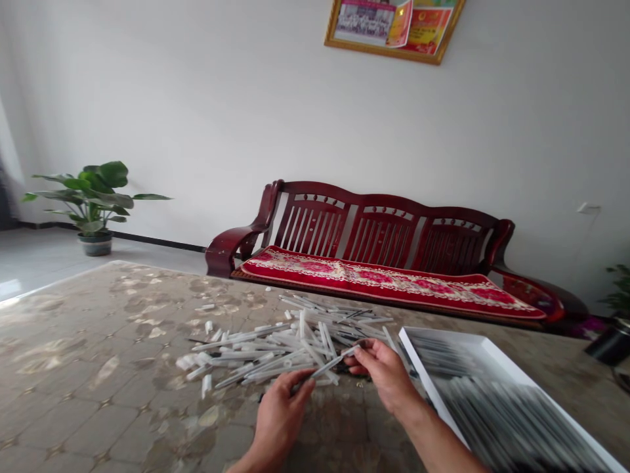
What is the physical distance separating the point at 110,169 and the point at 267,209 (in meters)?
1.029

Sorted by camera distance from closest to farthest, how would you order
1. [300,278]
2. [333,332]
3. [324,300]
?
1. [333,332]
2. [324,300]
3. [300,278]

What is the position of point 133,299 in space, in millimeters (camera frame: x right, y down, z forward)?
(-469, 215, 566)

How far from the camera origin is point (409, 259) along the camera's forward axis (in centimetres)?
146.5

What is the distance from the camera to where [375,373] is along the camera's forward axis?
32.1cm

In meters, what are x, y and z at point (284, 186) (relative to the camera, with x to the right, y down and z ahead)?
(-0.212, -0.468, 1.448)

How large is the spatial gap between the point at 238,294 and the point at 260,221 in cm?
89.1

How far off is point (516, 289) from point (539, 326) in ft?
1.023

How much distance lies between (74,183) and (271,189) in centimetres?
115.4

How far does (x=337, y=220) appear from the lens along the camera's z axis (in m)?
1.446

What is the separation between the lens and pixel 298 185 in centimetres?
145.0

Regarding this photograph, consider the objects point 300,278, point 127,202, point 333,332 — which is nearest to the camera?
point 333,332

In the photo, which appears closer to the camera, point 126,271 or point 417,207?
point 126,271

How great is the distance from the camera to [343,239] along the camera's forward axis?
4.747 feet

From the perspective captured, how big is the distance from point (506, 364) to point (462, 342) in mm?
98

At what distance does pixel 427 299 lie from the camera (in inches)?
39.85

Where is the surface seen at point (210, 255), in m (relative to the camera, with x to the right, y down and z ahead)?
(-0.471, 0.114, 0.965)

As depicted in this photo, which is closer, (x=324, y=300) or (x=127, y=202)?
(x=324, y=300)

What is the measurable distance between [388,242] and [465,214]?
0.615 meters

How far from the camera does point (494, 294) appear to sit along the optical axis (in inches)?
48.16

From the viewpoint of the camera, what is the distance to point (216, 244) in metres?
0.949

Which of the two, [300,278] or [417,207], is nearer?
[300,278]

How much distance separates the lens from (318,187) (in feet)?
4.712
